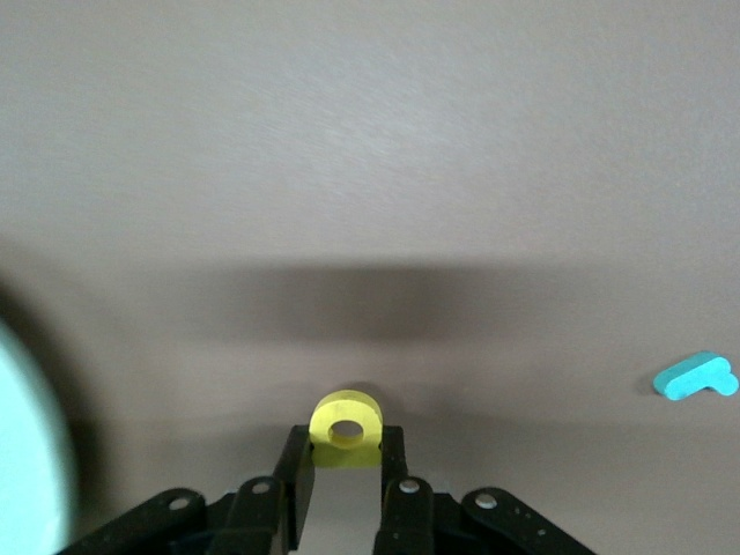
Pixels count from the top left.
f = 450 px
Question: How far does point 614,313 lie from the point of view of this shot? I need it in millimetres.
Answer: 170

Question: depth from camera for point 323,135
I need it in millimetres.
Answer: 161

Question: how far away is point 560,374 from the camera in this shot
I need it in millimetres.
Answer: 174

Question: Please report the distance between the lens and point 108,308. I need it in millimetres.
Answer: 172

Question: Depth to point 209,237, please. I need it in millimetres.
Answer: 167

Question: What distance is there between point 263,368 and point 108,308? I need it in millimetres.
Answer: 64

